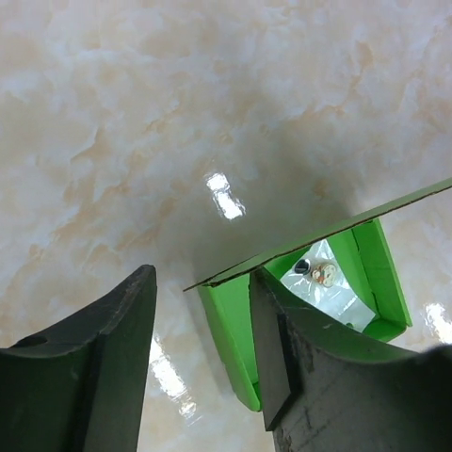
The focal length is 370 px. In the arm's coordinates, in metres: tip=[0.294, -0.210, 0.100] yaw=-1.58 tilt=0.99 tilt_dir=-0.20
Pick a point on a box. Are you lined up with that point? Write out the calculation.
Box: at (356, 239)
Spot straight below the gripper: (165, 269)
Gap right in the picture ≈ 0.139 m
Gap up in the picture ≈ 0.020 m
Picture right, in the arm's axes = (cos(yaw), sin(yaw)) = (cos(-1.58), sin(-1.58)) = (-0.009, -1.000)
Picture up, in the arm's axes = (-sin(yaw), cos(yaw)) = (1.000, -0.009)
Move = gap right * picture right + gap up * picture up = 0.139 * (-0.009, -1.000) + 0.020 * (1.000, -0.009) = (0.019, -0.139) m
New position = tip + move = (0.294, -0.210) + (0.019, -0.139) = (0.313, -0.349) m
Distance to move = sqrt(0.019^2 + (-0.139)^2) = 0.140 m
Lined up (within 0.02 m)? 0.140 >= 0.02, so no
